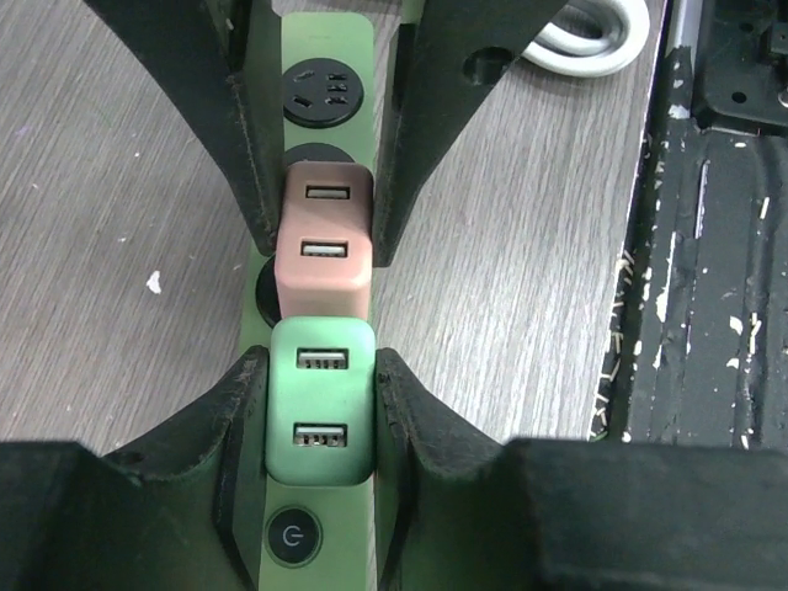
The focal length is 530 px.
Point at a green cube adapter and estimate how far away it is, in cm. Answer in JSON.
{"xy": [324, 345], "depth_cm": 12.8}
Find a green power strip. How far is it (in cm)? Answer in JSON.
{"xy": [320, 33], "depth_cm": 23.1}
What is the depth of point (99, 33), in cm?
28.1
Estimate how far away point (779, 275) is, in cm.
21.8
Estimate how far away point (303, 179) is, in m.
0.148
